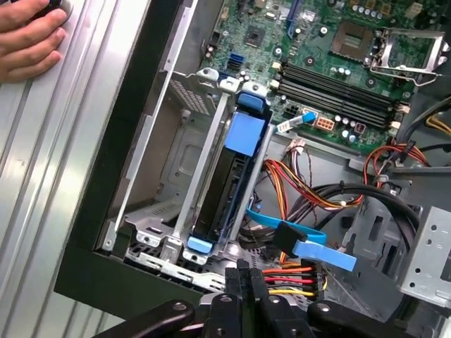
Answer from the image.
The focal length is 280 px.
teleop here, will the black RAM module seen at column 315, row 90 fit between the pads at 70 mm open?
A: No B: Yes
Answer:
B
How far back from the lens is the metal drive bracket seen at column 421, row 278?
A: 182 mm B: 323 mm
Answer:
A
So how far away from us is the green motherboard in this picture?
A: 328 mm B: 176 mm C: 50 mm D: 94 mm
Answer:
A
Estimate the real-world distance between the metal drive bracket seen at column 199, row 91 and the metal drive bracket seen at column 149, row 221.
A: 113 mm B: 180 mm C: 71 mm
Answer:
A
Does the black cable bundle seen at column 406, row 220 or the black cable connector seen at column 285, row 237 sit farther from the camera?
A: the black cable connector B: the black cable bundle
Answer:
B
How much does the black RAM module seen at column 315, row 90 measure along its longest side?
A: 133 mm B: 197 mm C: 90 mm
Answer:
A
